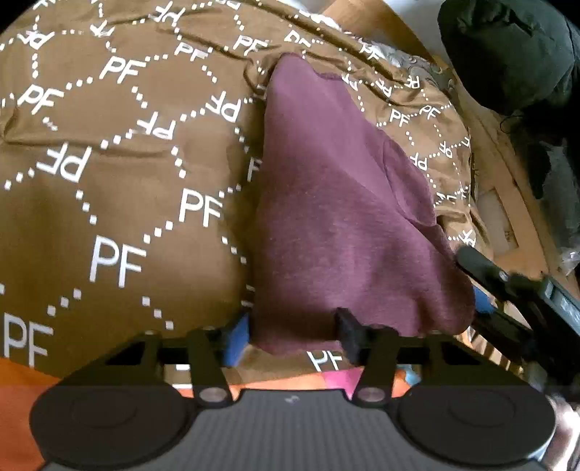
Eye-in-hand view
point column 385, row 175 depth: 0.27 meters
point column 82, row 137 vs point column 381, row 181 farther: point column 381, row 181
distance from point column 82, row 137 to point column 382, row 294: 0.22 meters
